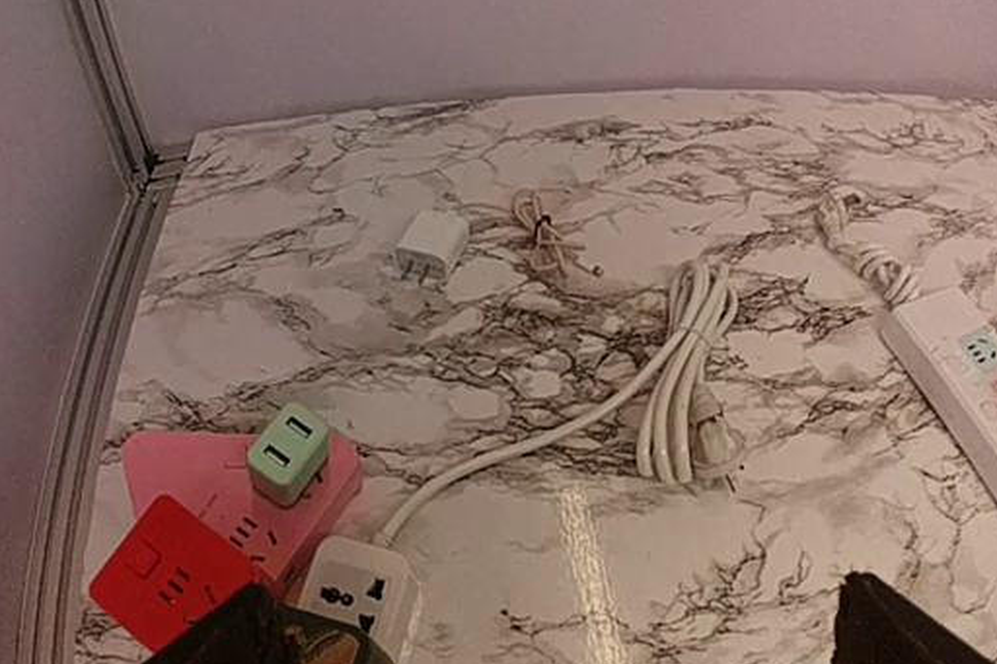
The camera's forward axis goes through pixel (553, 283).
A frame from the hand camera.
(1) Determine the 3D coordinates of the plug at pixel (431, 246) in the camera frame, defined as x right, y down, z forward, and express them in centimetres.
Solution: -8.5, -2.6, 44.9
